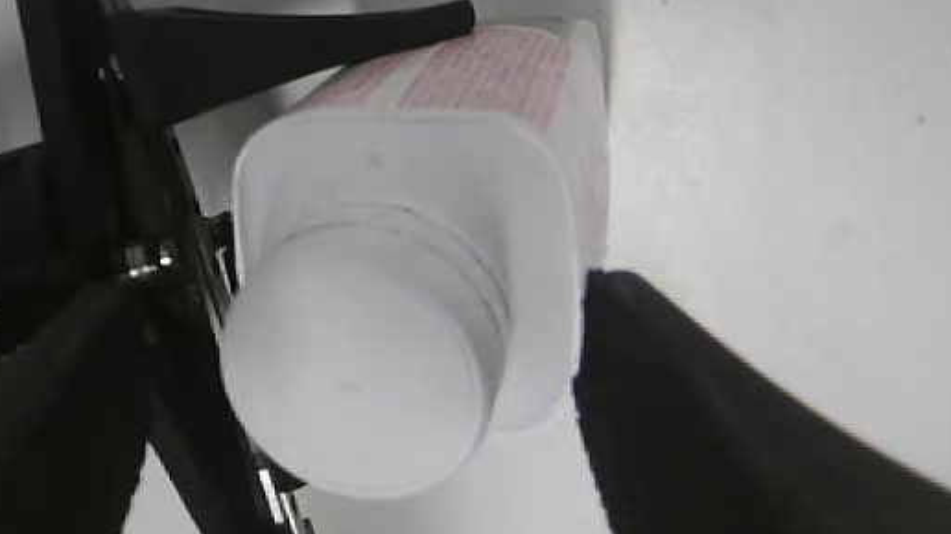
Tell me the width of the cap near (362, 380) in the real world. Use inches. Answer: about 1.4 in
